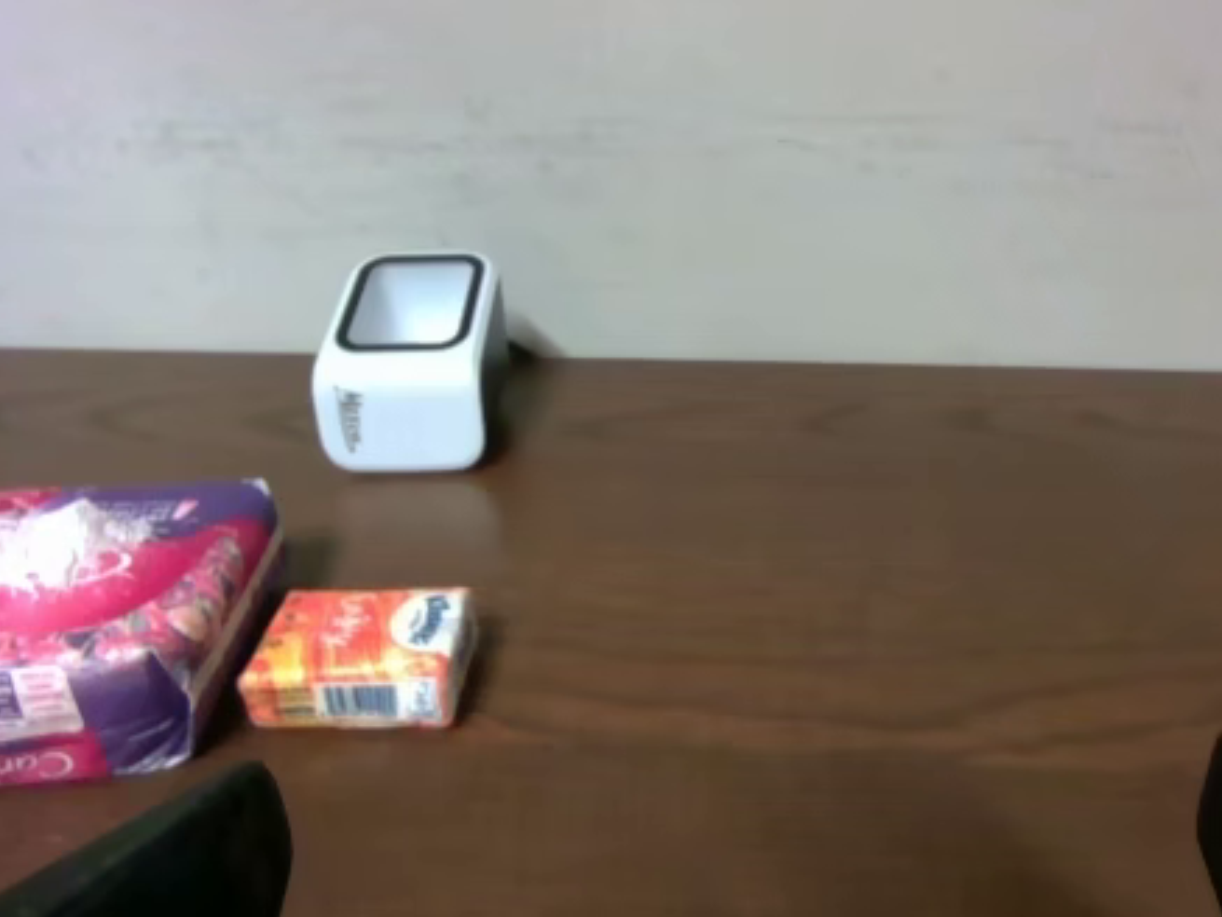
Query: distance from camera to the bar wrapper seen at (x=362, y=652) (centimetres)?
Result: 31.5 cm
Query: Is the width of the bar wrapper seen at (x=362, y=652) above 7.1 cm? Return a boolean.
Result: False
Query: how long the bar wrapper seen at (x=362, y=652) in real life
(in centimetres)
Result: 7.3 cm
